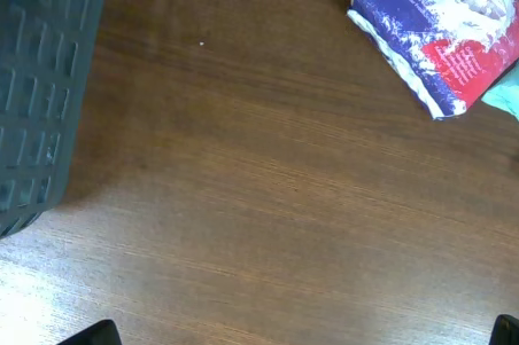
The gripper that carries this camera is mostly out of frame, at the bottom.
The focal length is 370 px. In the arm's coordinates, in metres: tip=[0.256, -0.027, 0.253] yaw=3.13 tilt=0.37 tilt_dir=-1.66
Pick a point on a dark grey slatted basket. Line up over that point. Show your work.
Dark grey slatted basket: at (15, 41)
Going straight down, the gripper lands at: (299, 219)
Offset right in the image: about -0.177 m
Offset up in the image: about 0.122 m
Image right, in the arm's axes = (cos(yaw), sin(yaw)) = (cos(3.13), sin(3.13)) = (-1.000, 0.012)
Image up, in the arm's axes = (-sin(yaw), cos(yaw)) = (-0.012, -1.000)
Move = offset right * image right + offset up * image up = -0.177 * (-1.000, 0.012) + 0.122 * (-0.012, -1.000) = (0.176, -0.124) m
Target = tip + move = (0.256, -0.027) + (0.176, -0.124) = (0.432, -0.151) m
Length of the move = sqrt(0.176^2 + (-0.124)^2) = 0.215 m
Lined up already (within 0.02 m)? 0.215 >= 0.02, so no
